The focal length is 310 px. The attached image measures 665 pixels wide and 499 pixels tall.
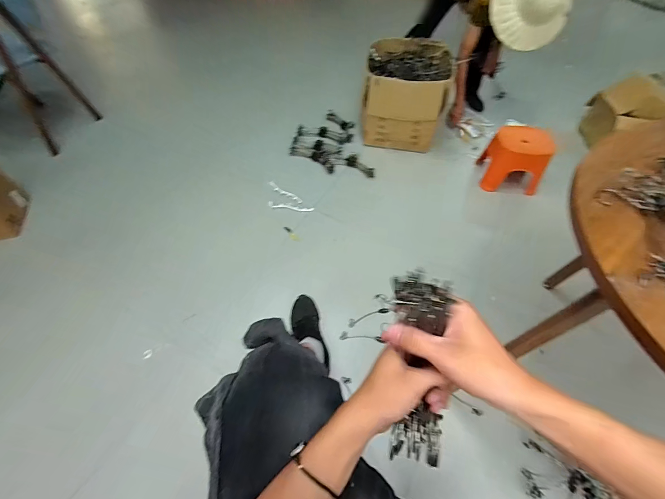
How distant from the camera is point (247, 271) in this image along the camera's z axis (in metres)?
1.342

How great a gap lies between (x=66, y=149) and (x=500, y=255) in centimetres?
250.1

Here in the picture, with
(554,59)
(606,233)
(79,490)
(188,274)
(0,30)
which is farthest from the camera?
(554,59)

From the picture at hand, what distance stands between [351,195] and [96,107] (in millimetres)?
1699

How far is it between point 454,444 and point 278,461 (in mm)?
789

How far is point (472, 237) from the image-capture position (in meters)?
1.586

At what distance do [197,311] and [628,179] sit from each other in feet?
4.087

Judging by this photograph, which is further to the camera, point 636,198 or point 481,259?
point 481,259

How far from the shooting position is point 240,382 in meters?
0.381

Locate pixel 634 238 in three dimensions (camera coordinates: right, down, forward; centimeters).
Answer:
(44.9, -1.6, 46.4)

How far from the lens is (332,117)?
1782 millimetres

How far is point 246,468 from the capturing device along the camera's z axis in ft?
1.110

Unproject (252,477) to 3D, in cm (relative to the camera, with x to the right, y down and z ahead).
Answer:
(-8.6, 24.3, 33.3)

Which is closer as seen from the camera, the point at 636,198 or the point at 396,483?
the point at 636,198

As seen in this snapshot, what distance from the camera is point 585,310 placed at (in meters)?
0.522

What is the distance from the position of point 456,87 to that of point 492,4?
400mm

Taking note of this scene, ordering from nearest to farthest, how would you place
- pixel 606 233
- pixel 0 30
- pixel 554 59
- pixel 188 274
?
pixel 606 233
pixel 188 274
pixel 0 30
pixel 554 59

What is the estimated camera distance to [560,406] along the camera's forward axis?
268mm

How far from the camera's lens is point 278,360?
0.393 metres

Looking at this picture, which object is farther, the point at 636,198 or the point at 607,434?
the point at 636,198

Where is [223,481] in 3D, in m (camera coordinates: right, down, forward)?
(-0.120, 0.254, 0.341)

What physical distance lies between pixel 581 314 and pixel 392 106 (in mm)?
1277

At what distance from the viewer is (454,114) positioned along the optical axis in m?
1.748
